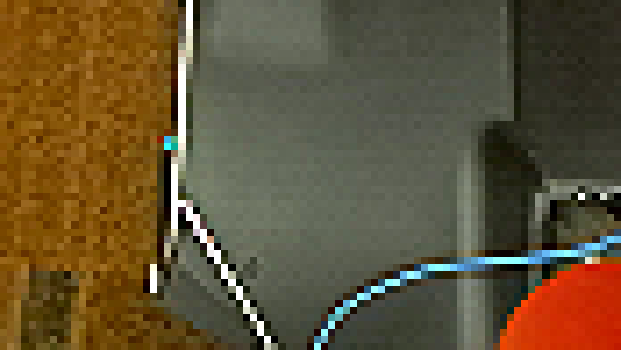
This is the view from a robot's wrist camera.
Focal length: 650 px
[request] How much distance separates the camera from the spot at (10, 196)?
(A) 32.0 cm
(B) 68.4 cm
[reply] B
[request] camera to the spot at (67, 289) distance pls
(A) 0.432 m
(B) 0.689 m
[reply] B
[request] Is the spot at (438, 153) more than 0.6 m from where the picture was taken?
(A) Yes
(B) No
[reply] B
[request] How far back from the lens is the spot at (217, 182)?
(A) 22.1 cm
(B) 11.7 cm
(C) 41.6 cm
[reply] C
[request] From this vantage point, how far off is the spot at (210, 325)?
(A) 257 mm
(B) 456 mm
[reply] B
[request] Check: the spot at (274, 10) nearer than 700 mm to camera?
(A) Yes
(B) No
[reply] A
